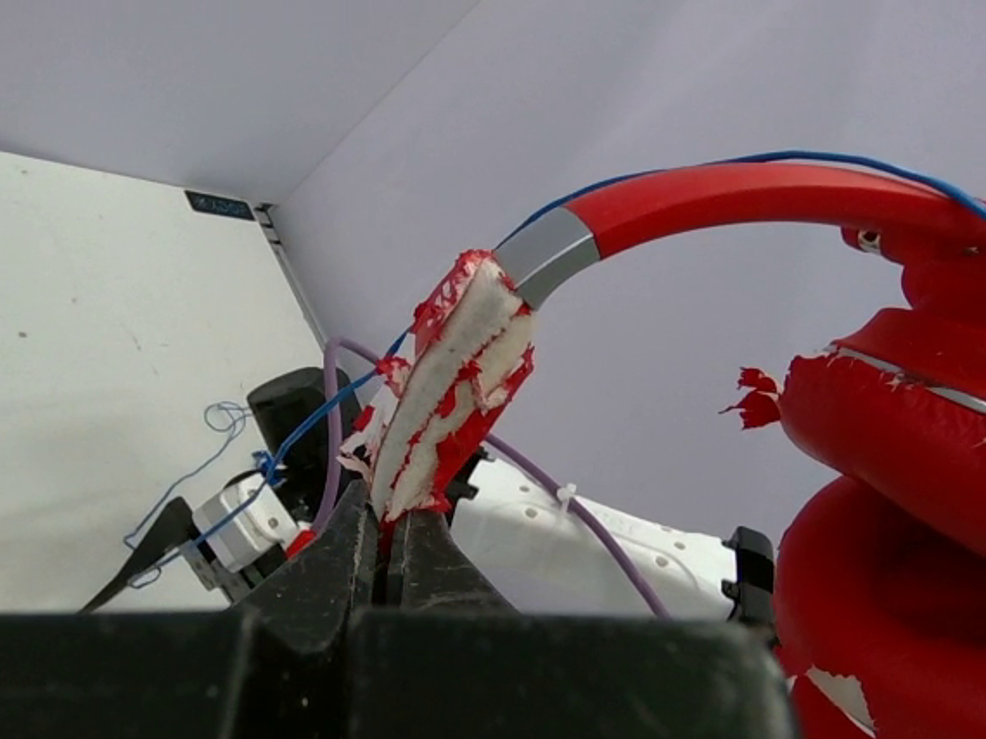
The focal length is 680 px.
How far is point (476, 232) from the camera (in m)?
0.86
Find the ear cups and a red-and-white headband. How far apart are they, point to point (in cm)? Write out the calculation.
Ear cups: pixel (893, 468), depth ≈ 12.8 cm
Red-and-white headband: pixel (448, 381), depth ≈ 11.3 cm
Gap across the image ≈ 8.7 cm
Depth gap = 12.8 − 11.3 = 1.5 cm
Distance = √(gap across the image² + depth gap²) = √(8.7² + 1.5²) = 8.8 cm
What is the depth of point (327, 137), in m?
0.93
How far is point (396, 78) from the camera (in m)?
0.88
